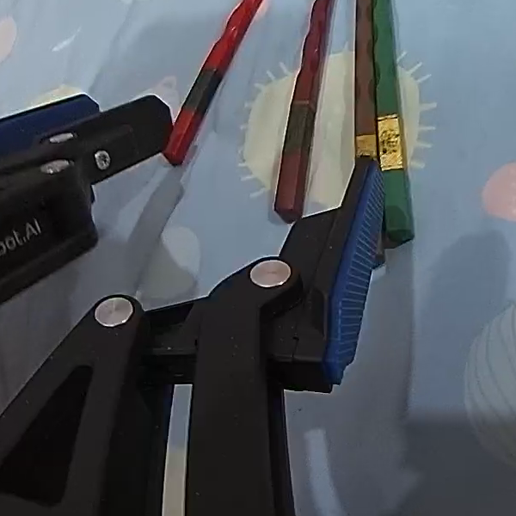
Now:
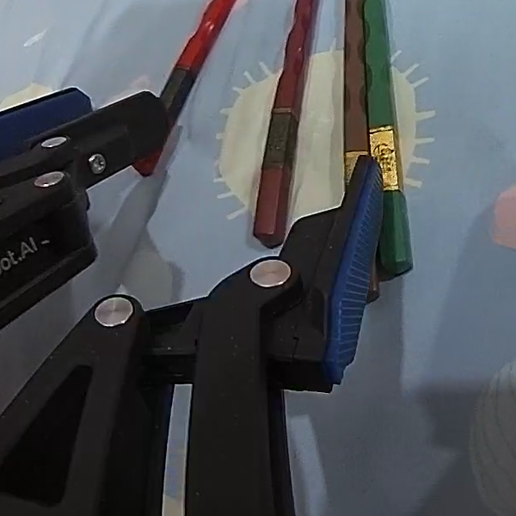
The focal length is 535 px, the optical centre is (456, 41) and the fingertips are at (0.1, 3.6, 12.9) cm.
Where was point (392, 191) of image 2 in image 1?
[397, 169]
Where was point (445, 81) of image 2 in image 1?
[445, 77]
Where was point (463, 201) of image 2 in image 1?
[460, 179]
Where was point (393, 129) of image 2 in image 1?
[398, 117]
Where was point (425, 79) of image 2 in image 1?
[428, 76]
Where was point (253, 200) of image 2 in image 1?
[274, 181]
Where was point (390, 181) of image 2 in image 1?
[395, 161]
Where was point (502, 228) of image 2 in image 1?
[495, 201]
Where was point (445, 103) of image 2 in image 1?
[445, 97]
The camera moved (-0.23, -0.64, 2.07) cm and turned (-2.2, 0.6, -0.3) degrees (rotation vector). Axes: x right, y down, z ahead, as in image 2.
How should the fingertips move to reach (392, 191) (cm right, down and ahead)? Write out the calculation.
Match in image 1: (397, 169)
Lens distortion: small
Corrected for the turn = (397, 169) rotated by (2.2, -0.6, 0.3) degrees = (391, 147)
Shift in y = 147 - 191 = -44 px
Pixels from centre = 147 - 41 = 106 px
Depth = (focal length × move down - pixels from centre × move ahead) / shift = (535 × (-0.64) - 106 × 2.07) / (-44) = (-342.4 - 219.42) / (-44) = -561.82 / (-44) = 12.8 cm
Right of the camera = (x - centre x) × depth / focal length = (392 - 456) × 12.8 / 535 = -1.5 cm
Down from the camera = (y - centre y) × depth / focal length = (191 - 41) × 12.8 / 535 = 3.6 cm
Offset = (right, down, depth) - fingertips = (-1.5, 3.6, 12.8) - (0.1, 3.6, 12.9) = (-1.6, 0.0, -0.1) cm
Between the fingers? yes
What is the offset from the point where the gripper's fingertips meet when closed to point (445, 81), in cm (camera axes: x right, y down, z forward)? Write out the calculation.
Match in image 1: (445, 77)
Lens distortion: small
Corrected for the turn = (445, 77) rotated by (2.2, -0.6, 0.3) degrees = (439, 56)
Shift in y = 56 - 81 = -25 px
Pixels from centre = 56 - 41 = 15 px
Depth = (focal length × move down - pixels from centre × move ahead) / shift = (535 × (-0.64) - 15 × 2.07) / (-25) = (-342.4 - 31.05) / (-25) = -373.45 / (-25) = 14.9 cm
Right of the camera = (x - centre x) × depth / focal length = (445 - 456) × 14.9 / 535 = -0.3 cm
Down from the camera = (y - centre y) × depth / focal length = (81 - 41) × 14.9 / 535 = 1.1 cm
Offset = (right, down, depth) - fingertips = (-0.3, 1.1, 14.9) - (0.1, 3.6, 12.9) = (-0.4, -2.5, 2.0) cm
Between the fingers? no
